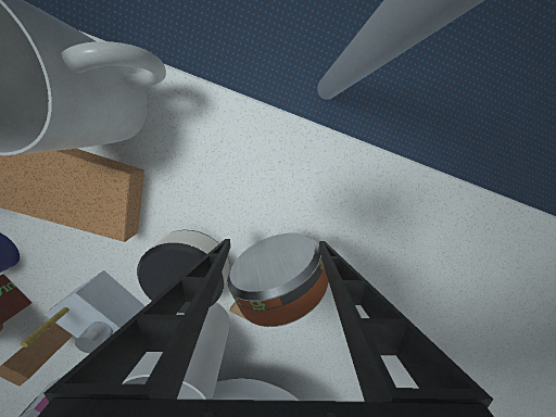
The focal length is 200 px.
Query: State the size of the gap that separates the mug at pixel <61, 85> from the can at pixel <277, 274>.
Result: 138 millimeters.
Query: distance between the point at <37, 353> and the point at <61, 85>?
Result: 303 millimeters.
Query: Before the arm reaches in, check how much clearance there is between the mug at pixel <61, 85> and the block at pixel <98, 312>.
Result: 147 millimeters.
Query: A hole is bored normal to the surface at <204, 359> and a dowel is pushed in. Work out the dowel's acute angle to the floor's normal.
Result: 90 deg.
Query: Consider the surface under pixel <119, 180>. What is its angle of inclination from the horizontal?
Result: 0 deg.
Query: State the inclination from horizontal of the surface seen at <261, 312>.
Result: 17 deg.
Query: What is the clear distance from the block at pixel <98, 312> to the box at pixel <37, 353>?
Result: 48 millimeters.
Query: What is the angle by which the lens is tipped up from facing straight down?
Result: 21 deg.
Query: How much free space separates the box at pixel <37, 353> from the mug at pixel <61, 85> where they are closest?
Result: 241 millimeters.
